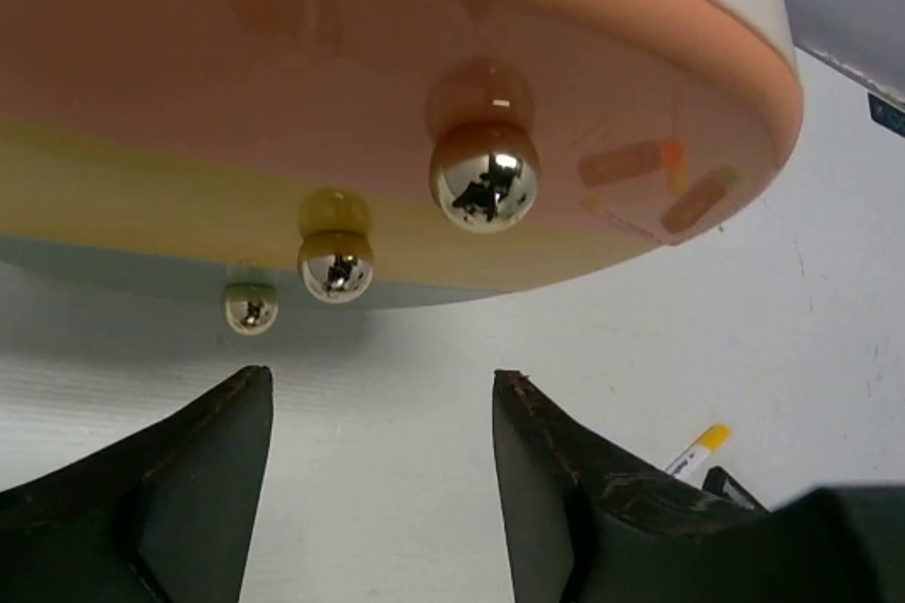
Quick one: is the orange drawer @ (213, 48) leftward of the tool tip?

Yes.

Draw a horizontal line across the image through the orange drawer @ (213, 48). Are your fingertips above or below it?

The fingertips appear below the orange drawer @ (213, 48) in the image.

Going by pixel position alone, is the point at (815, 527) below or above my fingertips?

The point at (815, 527) appears below the fingertips in the camera image.

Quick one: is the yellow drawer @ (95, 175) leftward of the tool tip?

Yes.

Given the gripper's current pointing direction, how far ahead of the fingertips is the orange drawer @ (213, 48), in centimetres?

1.7 centimetres from the fingertips.

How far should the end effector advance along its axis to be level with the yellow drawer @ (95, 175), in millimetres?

About 37 millimetres along the axis.

